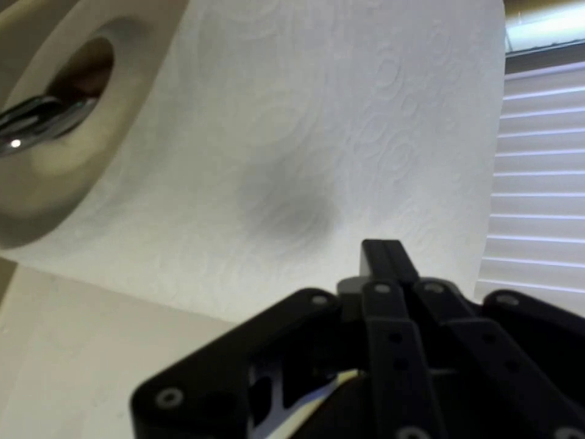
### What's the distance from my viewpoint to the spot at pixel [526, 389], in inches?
The camera sees the spot at pixel [526, 389] at a depth of 3.1 inches.

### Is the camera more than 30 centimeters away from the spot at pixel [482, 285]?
Yes

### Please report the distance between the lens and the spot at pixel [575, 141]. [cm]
Along the camera's viewing axis, the spot at pixel [575, 141] is 40.1 centimeters out.

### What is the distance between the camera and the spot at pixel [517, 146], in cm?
The range from the camera to the spot at pixel [517, 146] is 43.0 centimeters.

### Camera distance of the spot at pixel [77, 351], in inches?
From the lens, the spot at pixel [77, 351] is about 9.6 inches away.

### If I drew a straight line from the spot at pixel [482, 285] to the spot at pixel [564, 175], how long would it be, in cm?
A straight line from the spot at pixel [482, 285] to the spot at pixel [564, 175] would be 12.2 centimeters long.

